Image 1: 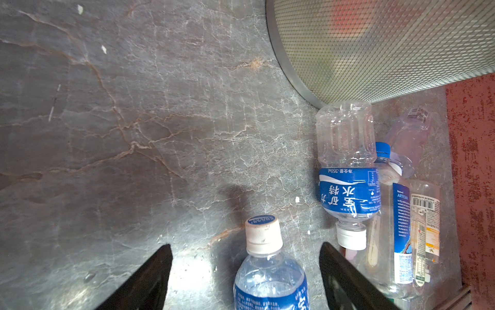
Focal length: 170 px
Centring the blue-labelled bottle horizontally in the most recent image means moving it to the left.
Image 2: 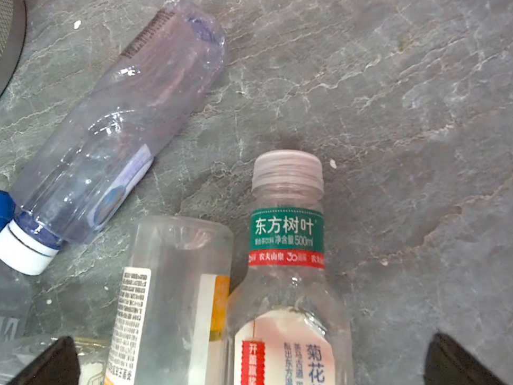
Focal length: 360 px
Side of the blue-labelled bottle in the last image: left.
